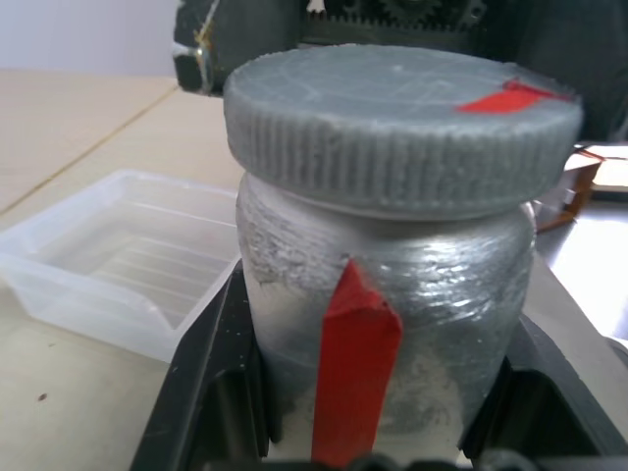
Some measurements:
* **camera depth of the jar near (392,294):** 0.052 m.
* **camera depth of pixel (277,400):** 0.064 m.
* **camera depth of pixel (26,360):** 0.160 m.
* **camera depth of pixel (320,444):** 0.061 m.
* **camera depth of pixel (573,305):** 0.211 m.
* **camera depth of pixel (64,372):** 0.156 m.
